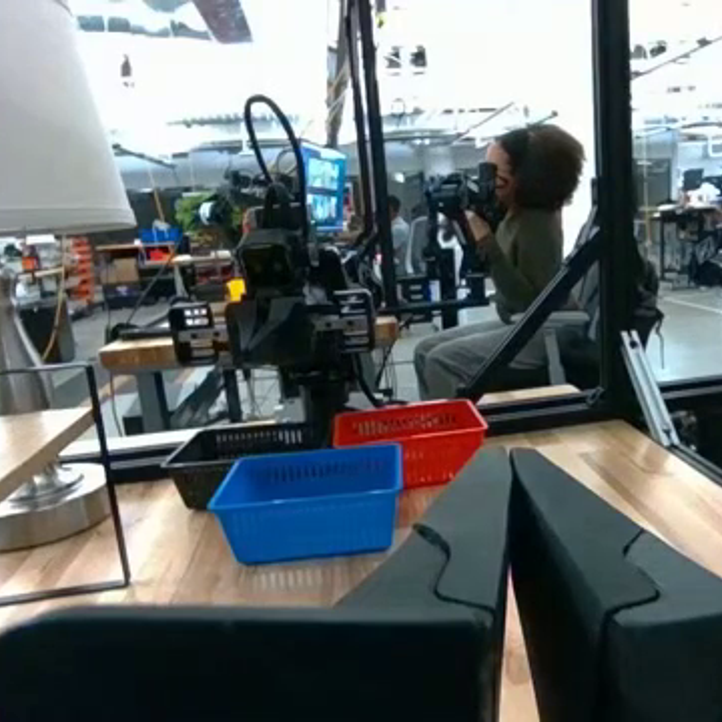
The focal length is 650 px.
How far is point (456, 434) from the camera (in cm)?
65.9
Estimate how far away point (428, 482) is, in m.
0.67
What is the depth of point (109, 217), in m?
0.58
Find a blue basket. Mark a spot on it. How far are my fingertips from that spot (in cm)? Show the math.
Where the fingertips would meet: pixel (519, 480), depth ≈ 11.0 cm
Blue basket: pixel (301, 504), depth ≈ 52.2 cm
Ahead = object depth - fingertip depth = 52.2 - 11.0 = 41.2 cm
Right of the fingertips ≈ -13.7 cm
Down from the fingertips ≈ 9.1 cm
Total distance = sqrt(ahead^2 + right^2 + down^2) = sqrt(41.2^2 + (-13.7)^2 + 9.1^2) = 44.4 cm
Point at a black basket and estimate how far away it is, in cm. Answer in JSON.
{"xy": [189, 468], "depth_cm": 62.3}
